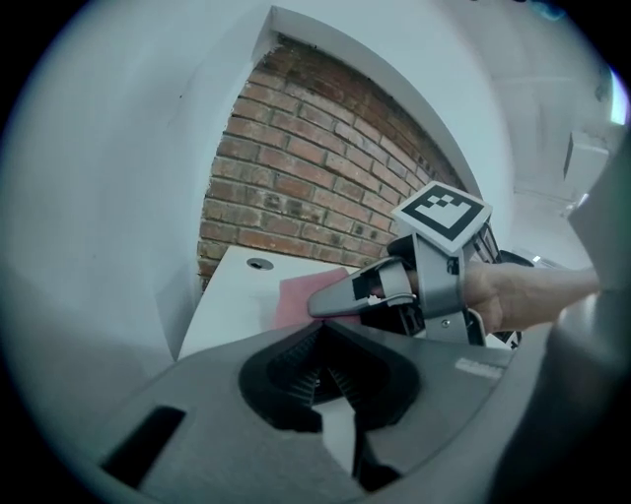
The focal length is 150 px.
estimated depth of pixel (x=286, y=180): 40 cm.
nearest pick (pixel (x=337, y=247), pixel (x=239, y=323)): Pixel (x=239, y=323).
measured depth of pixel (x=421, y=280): 9 cm.
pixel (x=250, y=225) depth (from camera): 41 cm.
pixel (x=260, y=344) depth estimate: 7 cm.
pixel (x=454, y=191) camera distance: 10 cm.
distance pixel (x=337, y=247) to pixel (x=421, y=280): 46 cm.
